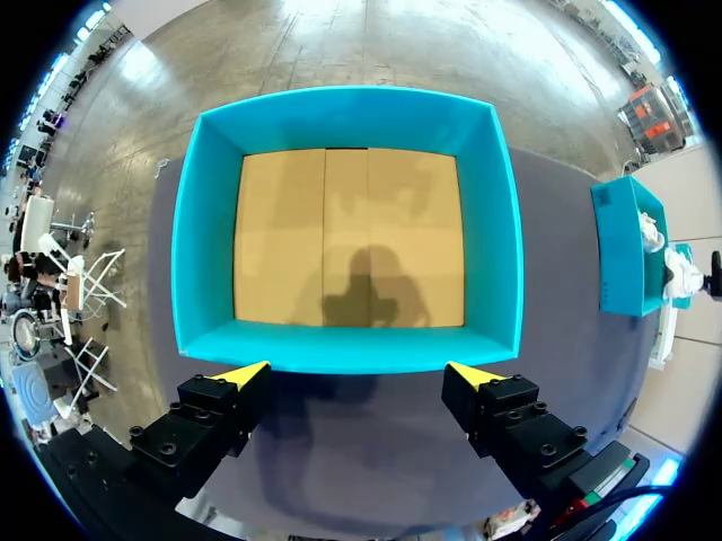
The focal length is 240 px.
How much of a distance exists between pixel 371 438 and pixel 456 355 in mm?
248

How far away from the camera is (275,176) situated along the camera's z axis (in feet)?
1.11

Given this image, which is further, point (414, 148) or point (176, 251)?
point (414, 148)

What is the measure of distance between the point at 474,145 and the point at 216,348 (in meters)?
0.41

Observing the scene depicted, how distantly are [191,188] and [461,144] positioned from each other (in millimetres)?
376

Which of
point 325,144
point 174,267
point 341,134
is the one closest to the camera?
point 174,267

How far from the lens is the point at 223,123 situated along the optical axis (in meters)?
0.23

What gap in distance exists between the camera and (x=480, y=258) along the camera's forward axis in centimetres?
29.0

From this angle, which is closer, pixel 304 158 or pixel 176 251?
pixel 176 251

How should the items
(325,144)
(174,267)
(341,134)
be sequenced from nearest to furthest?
(174,267) < (341,134) < (325,144)

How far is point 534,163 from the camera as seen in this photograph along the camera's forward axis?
0.34 meters

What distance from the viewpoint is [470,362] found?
0.668ft

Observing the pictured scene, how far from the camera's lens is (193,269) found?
0.24 meters

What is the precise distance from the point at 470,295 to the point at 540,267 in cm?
17.8

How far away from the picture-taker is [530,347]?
0.34 m

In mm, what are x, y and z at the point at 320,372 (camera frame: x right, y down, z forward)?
(-35, 89, 206)

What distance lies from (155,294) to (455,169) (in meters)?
0.59

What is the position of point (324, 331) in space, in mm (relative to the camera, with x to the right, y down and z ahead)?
(-47, 75, 314)

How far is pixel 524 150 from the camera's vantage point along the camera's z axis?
346 millimetres

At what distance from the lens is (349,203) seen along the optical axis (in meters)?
0.34

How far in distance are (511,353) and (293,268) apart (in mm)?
302

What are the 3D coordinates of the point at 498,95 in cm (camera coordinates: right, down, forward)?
(92.6, -120.9, 104.2)

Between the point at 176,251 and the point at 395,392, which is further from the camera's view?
the point at 395,392
